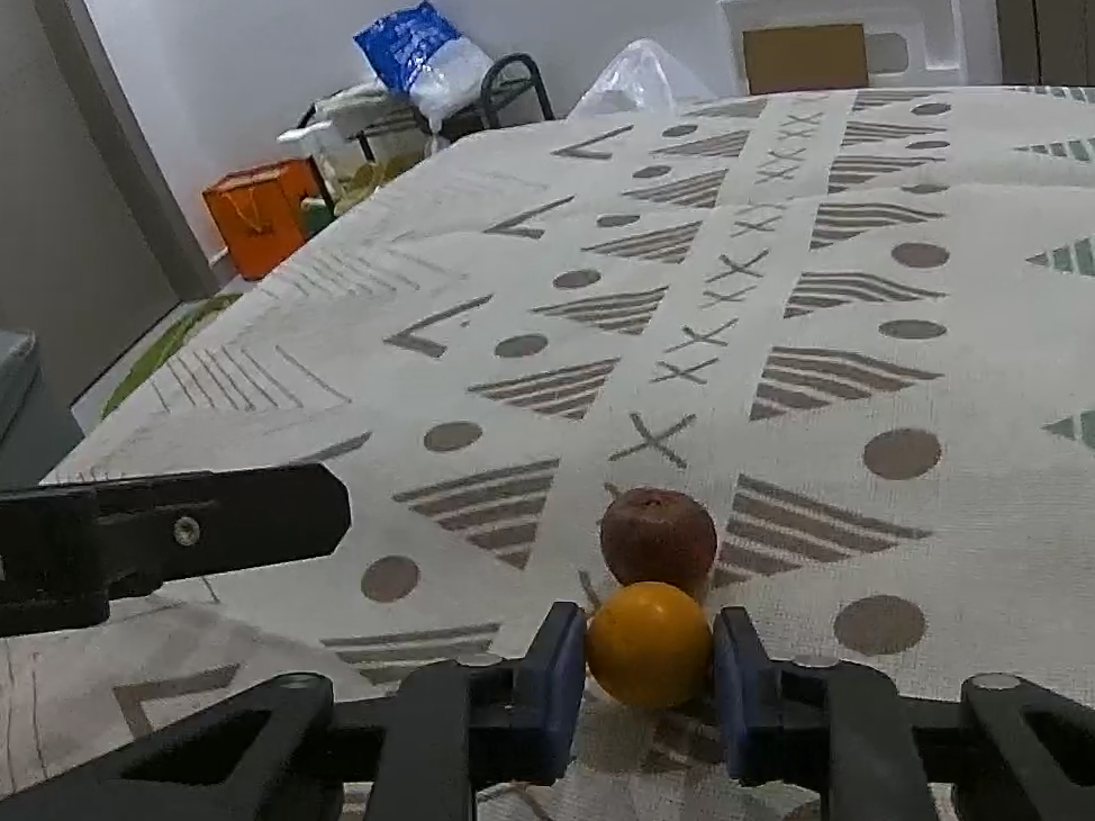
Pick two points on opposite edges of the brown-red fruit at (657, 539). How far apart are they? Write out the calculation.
True span ≈ 2.6 cm
Edges: (599, 529), (718, 551)
Span in pixels = √((718 − 599)² + (551 − 529)²) = 121 px
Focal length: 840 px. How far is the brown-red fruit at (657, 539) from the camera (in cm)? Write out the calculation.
Distance from the camera = focal length × true span ÷ span in pixels = 840 × 2.6 ÷ 121 = 18.0 cm
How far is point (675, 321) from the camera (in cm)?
26.5
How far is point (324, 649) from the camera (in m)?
0.194
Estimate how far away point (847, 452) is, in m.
0.199
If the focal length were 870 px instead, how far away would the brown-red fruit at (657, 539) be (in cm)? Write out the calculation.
Distance from the camera = focal length × true span ÷ span in pixels = 870 × 2.6 ÷ 121 = 18.7 cm
